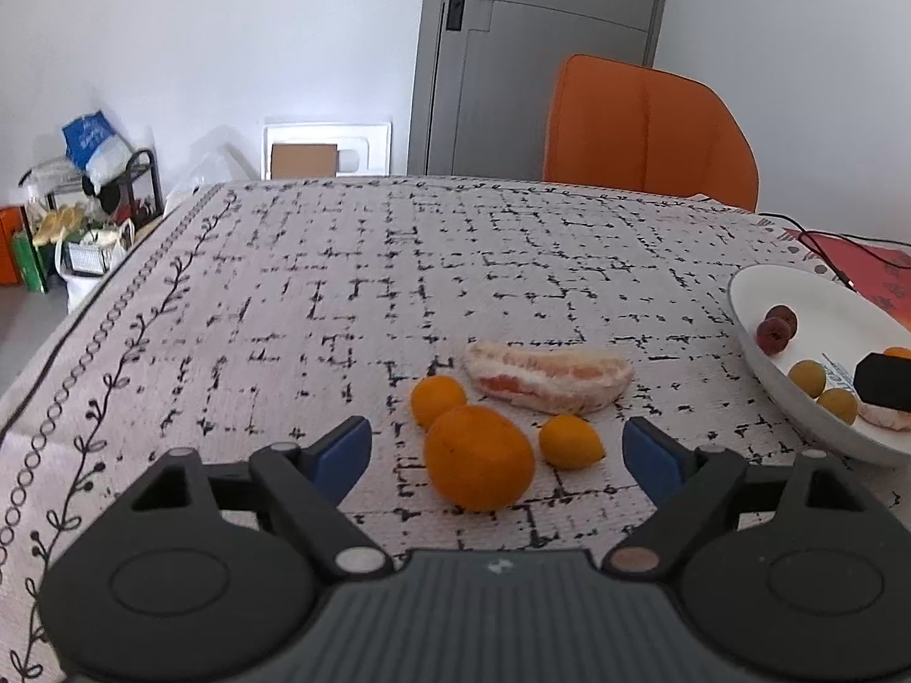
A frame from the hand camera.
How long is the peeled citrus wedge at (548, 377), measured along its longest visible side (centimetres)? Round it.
Roughly 8 cm.

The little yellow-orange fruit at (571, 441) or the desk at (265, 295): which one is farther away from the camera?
The desk.

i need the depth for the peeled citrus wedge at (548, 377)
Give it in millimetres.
Roughly 213 mm.

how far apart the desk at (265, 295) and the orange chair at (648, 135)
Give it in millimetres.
Roughly 738 mm.

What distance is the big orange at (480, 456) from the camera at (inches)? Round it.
Roughly 6 in.

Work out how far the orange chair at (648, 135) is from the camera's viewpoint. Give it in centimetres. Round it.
Roughly 78 cm.

